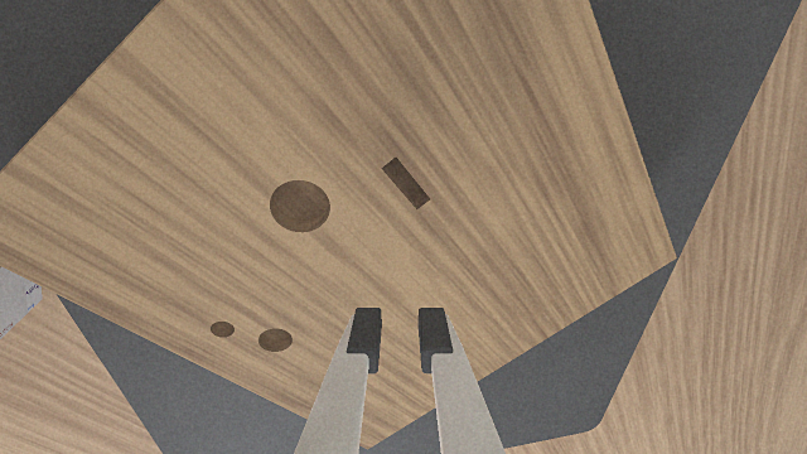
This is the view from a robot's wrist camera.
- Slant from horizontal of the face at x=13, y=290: 90 degrees
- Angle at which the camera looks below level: 58 degrees
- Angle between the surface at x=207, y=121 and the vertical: 90 degrees
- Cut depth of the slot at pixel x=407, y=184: 1cm
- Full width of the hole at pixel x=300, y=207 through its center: 2cm
